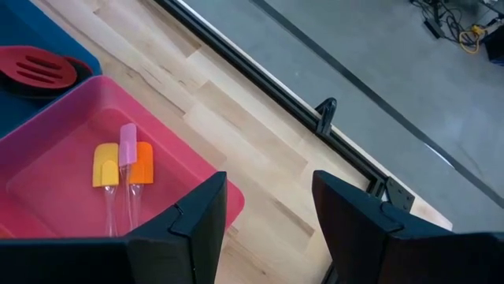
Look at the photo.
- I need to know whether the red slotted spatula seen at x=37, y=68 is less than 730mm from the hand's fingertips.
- yep
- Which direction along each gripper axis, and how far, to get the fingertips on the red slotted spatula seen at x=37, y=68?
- left 295mm, up 26mm, forward 252mm
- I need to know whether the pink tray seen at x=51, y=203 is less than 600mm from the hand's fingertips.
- yep
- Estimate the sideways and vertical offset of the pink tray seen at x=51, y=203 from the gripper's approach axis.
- left 263mm, down 133mm
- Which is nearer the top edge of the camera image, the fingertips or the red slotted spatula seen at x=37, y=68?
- the red slotted spatula seen at x=37, y=68
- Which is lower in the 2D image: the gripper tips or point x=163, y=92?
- the gripper tips
